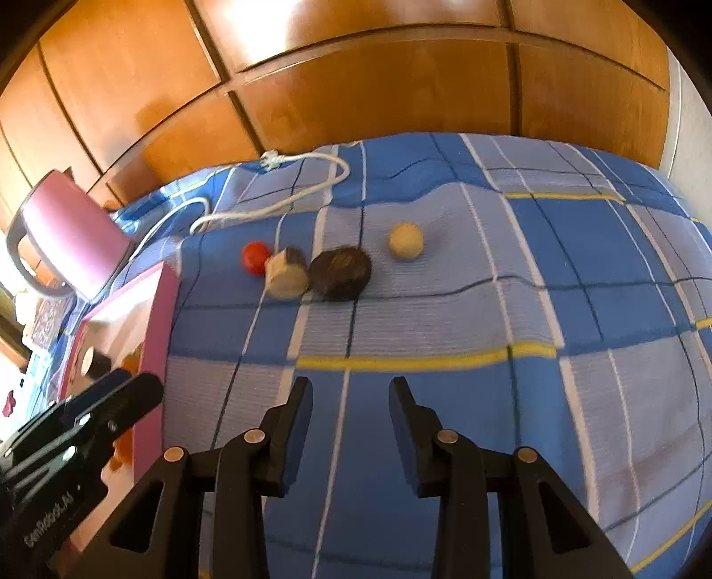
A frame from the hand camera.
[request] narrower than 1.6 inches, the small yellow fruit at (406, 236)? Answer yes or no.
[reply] yes
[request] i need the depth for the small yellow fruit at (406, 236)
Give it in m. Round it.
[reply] The camera is 0.18 metres from the small yellow fruit at (406, 236).
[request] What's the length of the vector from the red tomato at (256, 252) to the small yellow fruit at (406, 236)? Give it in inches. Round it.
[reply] Roughly 5 inches.
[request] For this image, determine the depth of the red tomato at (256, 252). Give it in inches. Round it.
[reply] Around 8 inches.
